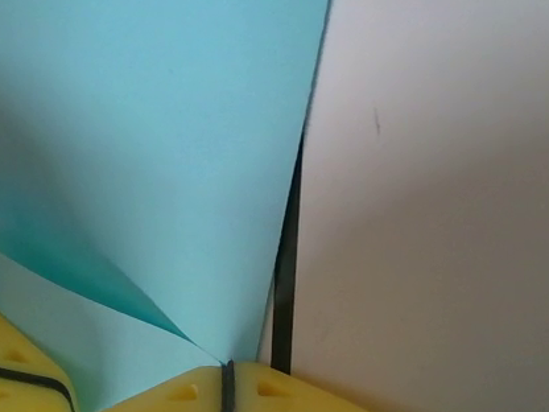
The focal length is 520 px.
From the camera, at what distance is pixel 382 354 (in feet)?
0.261

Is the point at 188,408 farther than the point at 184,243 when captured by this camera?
No

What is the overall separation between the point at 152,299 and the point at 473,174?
6.6cm

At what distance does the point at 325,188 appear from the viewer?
8.0 centimetres

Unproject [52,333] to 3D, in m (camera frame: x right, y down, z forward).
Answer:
(-0.056, 0.032, 0.127)

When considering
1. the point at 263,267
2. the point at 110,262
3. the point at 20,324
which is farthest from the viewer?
the point at 20,324

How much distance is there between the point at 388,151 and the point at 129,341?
7.1 centimetres

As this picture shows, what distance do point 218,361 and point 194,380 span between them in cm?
1.6

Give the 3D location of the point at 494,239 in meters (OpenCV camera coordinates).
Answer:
(0.027, 0.004, 0.068)

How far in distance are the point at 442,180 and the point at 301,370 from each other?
0.040 metres

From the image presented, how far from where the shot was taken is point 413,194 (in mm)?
72

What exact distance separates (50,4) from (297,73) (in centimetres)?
6.2

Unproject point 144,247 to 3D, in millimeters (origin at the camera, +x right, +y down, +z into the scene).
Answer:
(-26, 8, 104)

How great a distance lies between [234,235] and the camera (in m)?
0.090

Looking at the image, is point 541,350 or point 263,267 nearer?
point 541,350

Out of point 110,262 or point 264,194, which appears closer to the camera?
point 264,194

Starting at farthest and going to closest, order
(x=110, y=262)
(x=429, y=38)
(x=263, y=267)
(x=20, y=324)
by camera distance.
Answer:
(x=20, y=324)
(x=110, y=262)
(x=263, y=267)
(x=429, y=38)

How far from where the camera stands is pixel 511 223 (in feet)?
0.219

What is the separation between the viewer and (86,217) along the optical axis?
113mm

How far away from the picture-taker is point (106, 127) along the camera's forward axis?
103 millimetres

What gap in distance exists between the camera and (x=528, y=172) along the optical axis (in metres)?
0.065

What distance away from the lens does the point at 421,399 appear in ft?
0.255
